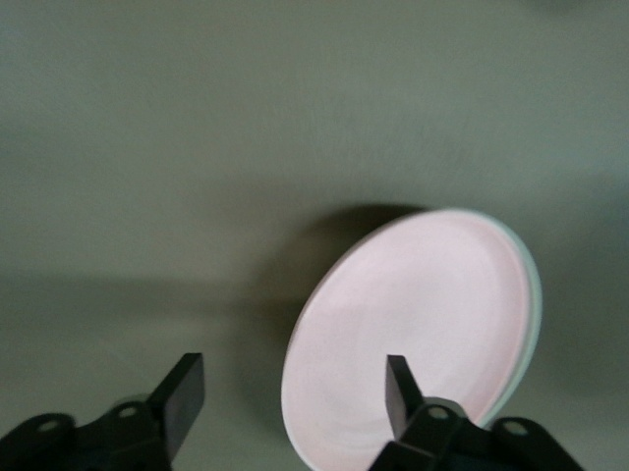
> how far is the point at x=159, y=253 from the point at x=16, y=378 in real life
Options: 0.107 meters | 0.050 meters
0.107 meters
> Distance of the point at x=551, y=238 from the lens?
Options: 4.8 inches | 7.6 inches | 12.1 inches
12.1 inches
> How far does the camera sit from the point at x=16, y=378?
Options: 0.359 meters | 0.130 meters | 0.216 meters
0.216 meters
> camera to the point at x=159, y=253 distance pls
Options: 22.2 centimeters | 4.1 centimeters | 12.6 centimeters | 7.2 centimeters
22.2 centimeters
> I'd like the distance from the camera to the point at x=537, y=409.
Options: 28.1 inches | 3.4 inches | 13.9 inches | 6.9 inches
13.9 inches
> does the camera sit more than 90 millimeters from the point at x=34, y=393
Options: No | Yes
Yes
